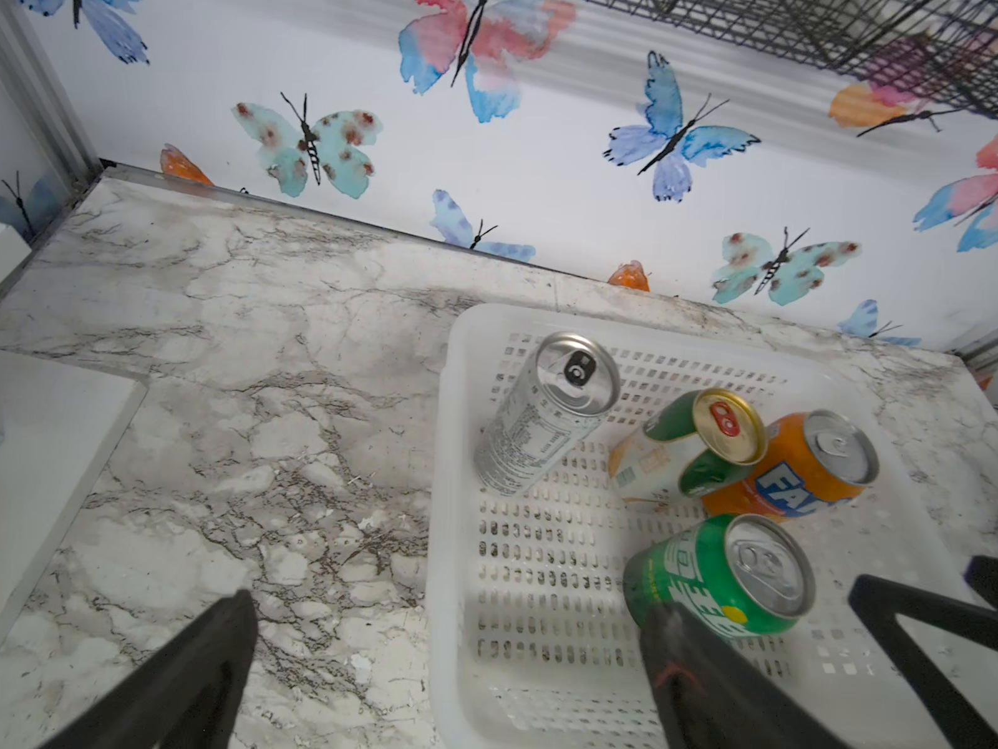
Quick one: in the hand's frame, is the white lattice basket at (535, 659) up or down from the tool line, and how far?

Down: 20.8 cm.

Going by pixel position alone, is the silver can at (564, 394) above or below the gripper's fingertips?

Above.

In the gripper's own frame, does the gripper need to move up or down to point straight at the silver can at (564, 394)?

Down.

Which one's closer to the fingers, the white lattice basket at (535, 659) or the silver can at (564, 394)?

The silver can.

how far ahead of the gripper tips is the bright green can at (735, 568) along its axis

10.5 cm.

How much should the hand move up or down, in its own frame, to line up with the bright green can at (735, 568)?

Down: 10.7 cm.

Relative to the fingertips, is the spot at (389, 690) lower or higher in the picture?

Lower.

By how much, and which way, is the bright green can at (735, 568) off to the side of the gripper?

Right: 16.2 cm.

